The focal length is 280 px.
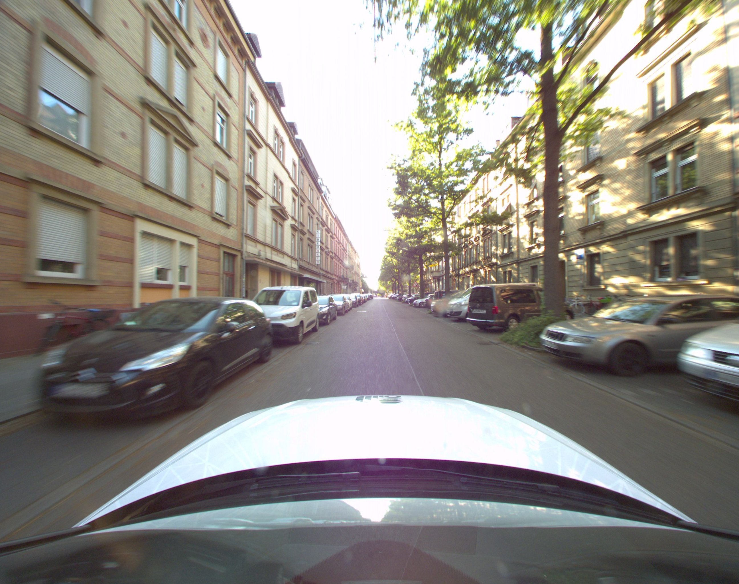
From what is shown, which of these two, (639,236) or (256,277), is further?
(256,277)

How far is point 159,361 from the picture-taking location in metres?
3.46

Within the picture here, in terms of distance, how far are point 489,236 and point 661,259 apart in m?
18.4

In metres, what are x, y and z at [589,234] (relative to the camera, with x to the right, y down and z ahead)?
(12.31, -3.15, 15.86)

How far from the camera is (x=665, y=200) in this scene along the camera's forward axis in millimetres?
11302

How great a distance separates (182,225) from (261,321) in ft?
26.2

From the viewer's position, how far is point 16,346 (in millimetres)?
5955

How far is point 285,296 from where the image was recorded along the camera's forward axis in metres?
11.7

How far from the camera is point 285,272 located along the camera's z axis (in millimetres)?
23275

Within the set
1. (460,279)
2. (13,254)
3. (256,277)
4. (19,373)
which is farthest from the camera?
(460,279)

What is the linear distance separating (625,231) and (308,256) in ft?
86.8

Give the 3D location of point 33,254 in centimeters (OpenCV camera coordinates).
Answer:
(-769, -80, 623)

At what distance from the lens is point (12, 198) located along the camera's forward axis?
19.4 feet

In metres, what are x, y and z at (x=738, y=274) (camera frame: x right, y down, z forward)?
(12.07, -0.52, 9.17)

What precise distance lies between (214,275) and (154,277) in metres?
3.39

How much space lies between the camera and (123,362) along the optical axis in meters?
3.18

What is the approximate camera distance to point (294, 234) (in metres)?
25.8

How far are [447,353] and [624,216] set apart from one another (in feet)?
43.8

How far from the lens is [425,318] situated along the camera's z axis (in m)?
17.2

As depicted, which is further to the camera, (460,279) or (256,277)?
(460,279)

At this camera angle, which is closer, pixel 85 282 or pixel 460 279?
pixel 85 282

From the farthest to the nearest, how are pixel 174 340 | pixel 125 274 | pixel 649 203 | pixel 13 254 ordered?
pixel 649 203 > pixel 125 274 > pixel 13 254 > pixel 174 340

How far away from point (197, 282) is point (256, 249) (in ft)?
20.3
